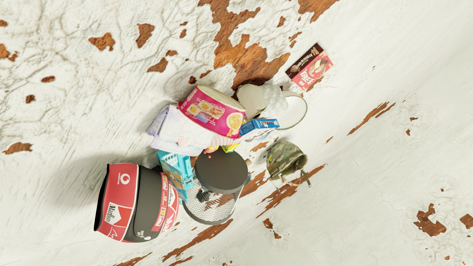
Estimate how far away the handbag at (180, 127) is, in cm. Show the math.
Endpoints: (159, 112), (207, 147)
Actual span ≈ 16.1 cm
Span in pixels = √((207 − 159)² + (147 − 112)²) = 59 px
Focal length ≈ 340 px
Distance from the camera = focal length × actual span ÷ span in pixels = 340 × 16.1 ÷ 59 = 92.8 cm
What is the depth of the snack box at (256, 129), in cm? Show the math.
Endpoints: (238, 138), (277, 120)
Actual span ≈ 13.0 cm
Span in pixels = √((277 − 238)² + (138 − 120)²) = 43 px
Distance from the camera = focal length × actual span ÷ span in pixels = 340 × 13.0 ÷ 43 = 102.8 cm
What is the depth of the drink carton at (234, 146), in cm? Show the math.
Endpoints: (245, 121), (222, 149)
Actual span ≈ 12.6 cm
Span in pixels = √((245 − 222)² + (149 − 121)²) = 36 px
Distance from the camera = focal length × actual span ÷ span in pixels = 340 × 12.6 ÷ 36 = 119.0 cm
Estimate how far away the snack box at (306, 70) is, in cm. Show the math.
Endpoints: (293, 82), (325, 52)
Actual span ≈ 14.6 cm
Span in pixels = √((325 − 293)² + (82 − 52)²) = 44 px
Distance from the camera = focal length × actual span ÷ span in pixels = 340 × 14.6 ÷ 44 = 112.8 cm
